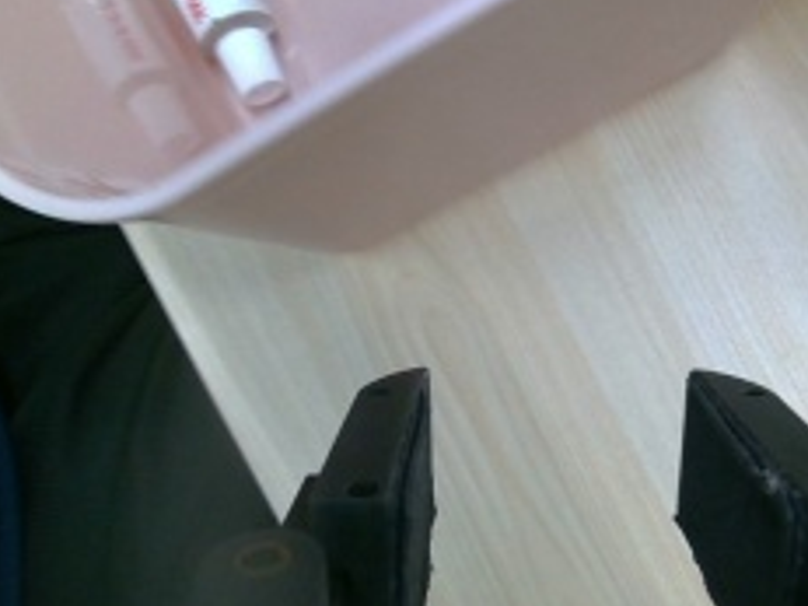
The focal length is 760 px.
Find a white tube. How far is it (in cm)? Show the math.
Position in the image: (229, 26)
Edges: (202, 43), (265, 5)
Apparent size = √((265 - 202)² + (43 - 5)²) = 74 px
True size ≈ 2.1 cm
Depth = focal length × true size / apparent size = 760 × 2.1 / 74 = 21.6 cm
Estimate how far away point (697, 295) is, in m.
0.224
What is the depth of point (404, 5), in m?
0.222
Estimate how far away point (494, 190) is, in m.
0.227
